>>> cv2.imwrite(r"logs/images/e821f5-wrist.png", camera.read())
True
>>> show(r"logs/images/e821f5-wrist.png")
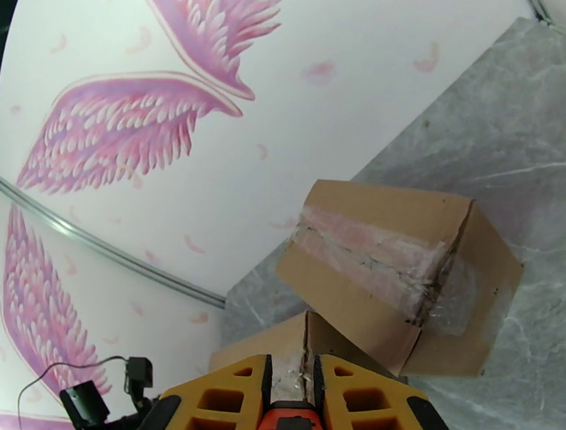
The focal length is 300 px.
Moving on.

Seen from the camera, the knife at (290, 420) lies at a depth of 0.055 m.
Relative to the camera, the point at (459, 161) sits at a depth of 0.391 m.
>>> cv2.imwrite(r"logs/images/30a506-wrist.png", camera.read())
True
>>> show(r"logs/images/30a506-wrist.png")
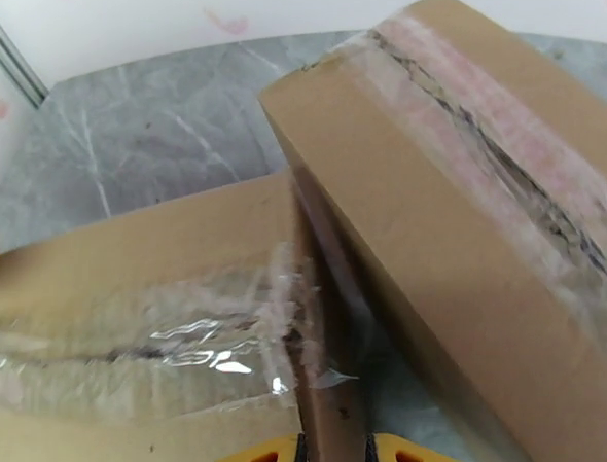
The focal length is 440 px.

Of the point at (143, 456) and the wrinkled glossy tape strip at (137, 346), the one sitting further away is the wrinkled glossy tape strip at (137, 346).
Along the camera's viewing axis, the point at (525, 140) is 0.155 m out.
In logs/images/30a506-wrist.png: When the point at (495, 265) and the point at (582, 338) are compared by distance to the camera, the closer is the point at (582, 338).
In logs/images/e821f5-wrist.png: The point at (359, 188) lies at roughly 0.294 m from the camera.
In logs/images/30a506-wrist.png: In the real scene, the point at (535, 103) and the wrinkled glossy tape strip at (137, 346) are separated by 0.191 m, point to point.
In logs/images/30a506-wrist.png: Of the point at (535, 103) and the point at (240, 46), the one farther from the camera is the point at (240, 46).
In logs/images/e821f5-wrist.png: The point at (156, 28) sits 0.423 m from the camera.
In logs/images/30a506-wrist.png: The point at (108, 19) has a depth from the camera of 0.501 m.
